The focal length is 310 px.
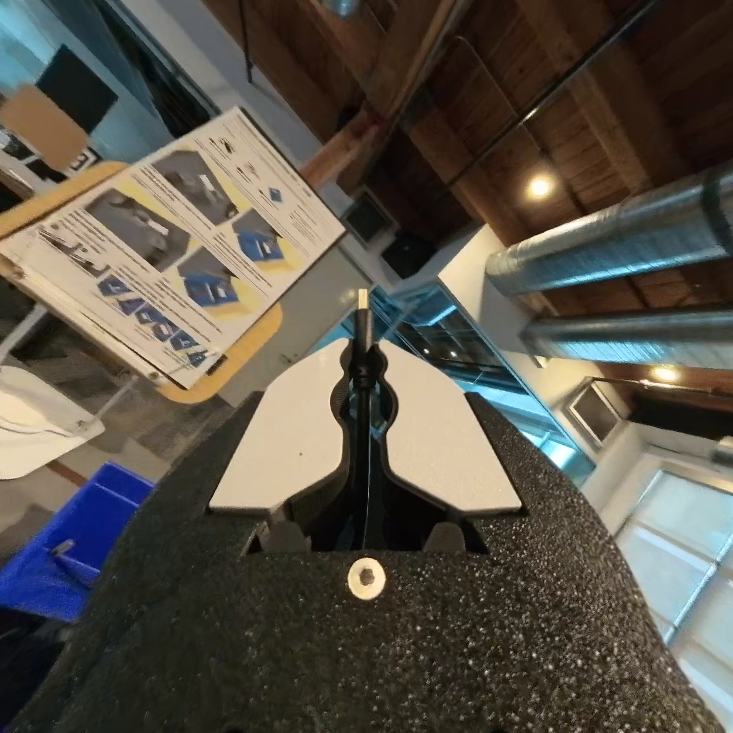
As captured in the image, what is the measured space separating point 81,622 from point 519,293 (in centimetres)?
326.7

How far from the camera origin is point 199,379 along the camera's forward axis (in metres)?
0.48

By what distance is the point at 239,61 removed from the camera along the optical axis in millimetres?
3408

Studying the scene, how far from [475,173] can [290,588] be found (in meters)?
3.48

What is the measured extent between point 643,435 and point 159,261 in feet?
15.63

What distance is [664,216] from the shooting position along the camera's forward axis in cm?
162.5

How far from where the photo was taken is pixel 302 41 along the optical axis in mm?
3198

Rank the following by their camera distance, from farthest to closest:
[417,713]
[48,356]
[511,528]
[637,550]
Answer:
[637,550]
[48,356]
[511,528]
[417,713]

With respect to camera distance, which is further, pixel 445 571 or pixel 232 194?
pixel 232 194

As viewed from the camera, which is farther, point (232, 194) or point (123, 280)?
point (232, 194)

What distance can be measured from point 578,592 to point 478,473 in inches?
0.98

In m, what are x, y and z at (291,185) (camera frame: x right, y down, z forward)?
(-0.144, -0.349, 0.594)

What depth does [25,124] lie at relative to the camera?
1406mm

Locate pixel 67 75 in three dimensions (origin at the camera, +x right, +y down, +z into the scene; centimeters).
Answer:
(-136.1, -132.1, 139.7)

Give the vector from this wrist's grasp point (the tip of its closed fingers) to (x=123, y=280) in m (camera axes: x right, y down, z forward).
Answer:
(-0.351, -0.114, 0.301)

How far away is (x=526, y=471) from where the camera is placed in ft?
0.23

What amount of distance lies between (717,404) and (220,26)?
249.92 inches

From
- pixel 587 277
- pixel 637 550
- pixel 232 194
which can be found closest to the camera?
pixel 232 194

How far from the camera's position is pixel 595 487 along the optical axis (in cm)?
349.2

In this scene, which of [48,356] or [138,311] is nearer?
[138,311]

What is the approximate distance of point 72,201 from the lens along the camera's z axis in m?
0.43

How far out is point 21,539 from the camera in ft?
1.02

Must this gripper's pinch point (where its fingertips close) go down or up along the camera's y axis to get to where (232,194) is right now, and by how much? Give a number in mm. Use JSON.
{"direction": "up", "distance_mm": 289}

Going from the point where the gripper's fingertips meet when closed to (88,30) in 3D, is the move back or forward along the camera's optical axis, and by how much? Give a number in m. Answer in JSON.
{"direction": "forward", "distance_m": 2.999}

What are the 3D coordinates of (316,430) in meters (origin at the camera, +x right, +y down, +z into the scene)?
(-0.013, 0.017, 0.081)

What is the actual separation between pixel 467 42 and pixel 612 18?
92.0 centimetres

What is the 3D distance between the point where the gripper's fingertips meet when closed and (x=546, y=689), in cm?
11.8
